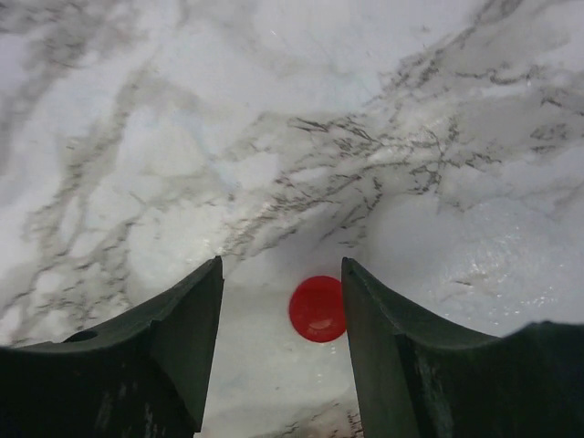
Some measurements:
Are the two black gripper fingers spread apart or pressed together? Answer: The two gripper fingers are spread apart.
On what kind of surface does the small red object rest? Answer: It rests on a white surface with grey, marble-like veining.
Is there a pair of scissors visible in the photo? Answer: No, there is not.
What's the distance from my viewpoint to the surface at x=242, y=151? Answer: Depth: 185 mm.
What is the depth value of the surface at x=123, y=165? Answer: The surface at x=123, y=165 sits about 201 mm away.
